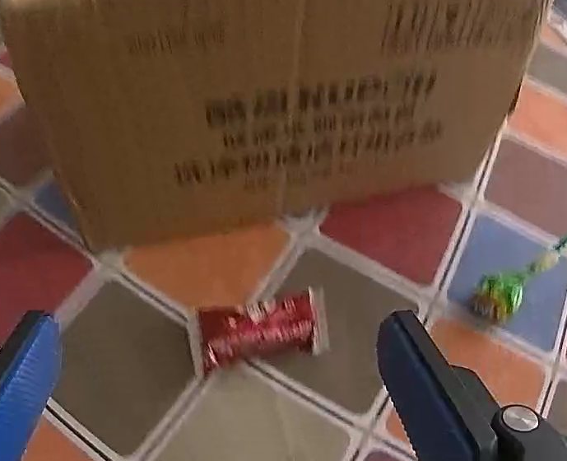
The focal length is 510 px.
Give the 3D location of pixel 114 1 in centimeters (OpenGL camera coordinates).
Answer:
(-5.1, 7.0, -13.8)

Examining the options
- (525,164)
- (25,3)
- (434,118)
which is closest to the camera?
(25,3)

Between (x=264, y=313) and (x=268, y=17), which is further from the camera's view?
(x=264, y=313)

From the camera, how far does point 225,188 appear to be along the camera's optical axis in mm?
232

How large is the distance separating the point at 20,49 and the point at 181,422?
16.3 cm

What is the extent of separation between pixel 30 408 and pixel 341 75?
0.524 ft

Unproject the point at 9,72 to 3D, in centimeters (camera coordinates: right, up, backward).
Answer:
(-21.3, 12.2, -34.0)

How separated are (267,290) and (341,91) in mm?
103

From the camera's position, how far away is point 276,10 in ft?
0.519

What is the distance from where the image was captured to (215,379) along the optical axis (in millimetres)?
220

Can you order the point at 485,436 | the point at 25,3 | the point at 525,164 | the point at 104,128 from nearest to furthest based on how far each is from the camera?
the point at 485,436, the point at 25,3, the point at 104,128, the point at 525,164

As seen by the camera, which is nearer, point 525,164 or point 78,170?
point 78,170

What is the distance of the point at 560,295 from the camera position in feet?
0.827

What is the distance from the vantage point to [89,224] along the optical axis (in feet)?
0.741

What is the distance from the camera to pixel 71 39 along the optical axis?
14.3 centimetres

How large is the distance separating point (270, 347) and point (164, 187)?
0.085m

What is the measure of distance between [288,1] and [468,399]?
0.132 meters

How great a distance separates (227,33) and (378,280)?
0.482 ft

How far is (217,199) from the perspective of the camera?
23.7 centimetres

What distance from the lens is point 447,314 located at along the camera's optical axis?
244mm

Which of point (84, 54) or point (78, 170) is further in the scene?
point (78, 170)

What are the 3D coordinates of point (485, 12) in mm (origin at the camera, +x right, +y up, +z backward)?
(86, 86, -183)

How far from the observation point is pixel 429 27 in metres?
0.182
